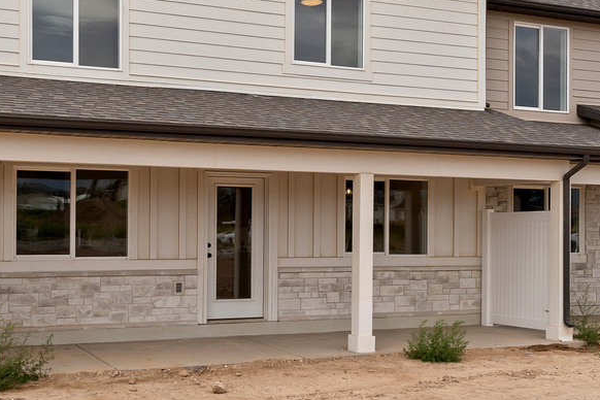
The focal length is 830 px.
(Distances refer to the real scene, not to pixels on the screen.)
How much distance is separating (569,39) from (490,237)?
4.16m

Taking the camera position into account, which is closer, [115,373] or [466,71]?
[115,373]

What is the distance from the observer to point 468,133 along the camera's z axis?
39.1 ft

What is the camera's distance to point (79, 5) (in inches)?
434

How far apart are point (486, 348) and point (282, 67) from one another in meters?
4.98

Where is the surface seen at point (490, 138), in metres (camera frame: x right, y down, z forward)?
(2.68, -0.87, 11.79)

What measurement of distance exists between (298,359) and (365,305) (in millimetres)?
1242

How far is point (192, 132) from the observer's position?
9794 mm

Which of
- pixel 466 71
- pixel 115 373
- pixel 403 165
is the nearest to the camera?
pixel 115 373

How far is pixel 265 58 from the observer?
1219 centimetres

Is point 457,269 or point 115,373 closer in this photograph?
point 115,373

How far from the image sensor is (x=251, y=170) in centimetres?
1164

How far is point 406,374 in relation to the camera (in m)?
10.1

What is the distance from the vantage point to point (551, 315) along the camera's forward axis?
12.8 m

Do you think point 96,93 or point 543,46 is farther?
point 543,46

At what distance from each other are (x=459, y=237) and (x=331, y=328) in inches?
108

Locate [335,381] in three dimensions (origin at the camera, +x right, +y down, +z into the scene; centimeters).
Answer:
(40, 206, 957)

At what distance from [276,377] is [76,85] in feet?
14.8

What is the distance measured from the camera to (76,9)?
1094 cm

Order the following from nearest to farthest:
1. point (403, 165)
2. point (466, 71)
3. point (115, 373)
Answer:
point (115, 373) → point (403, 165) → point (466, 71)

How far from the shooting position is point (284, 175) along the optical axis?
500 inches

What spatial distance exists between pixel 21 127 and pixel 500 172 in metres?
6.68

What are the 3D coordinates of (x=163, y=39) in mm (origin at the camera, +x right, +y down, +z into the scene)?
(-1904, -2234, 11484)
